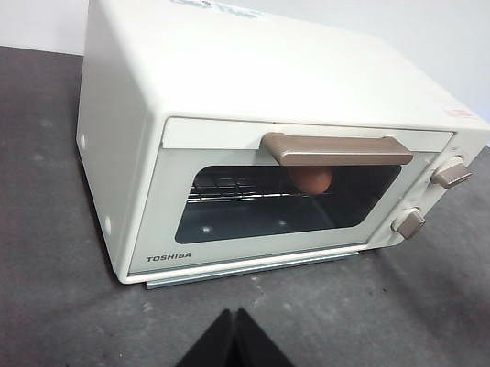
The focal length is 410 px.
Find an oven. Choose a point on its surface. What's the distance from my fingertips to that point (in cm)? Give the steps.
Where the fingertips would meet: at (238, 320), depth ≈ 12.3 cm
Oven: at (255, 83), depth ≈ 31.5 cm
Ahead = object depth - fingertip depth = 31.5 - 12.3 = 19.2 cm
Right of the fingertips ≈ 1.5 cm
Down from the fingertips ≈ -13.3 cm
Total distance = √(ahead² + right² + down²) = √(19.2² + 1.5² + (-13.3)²) = 23.4 cm
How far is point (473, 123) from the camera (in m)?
0.411
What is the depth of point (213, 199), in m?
0.491
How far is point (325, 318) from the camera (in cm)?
45.0
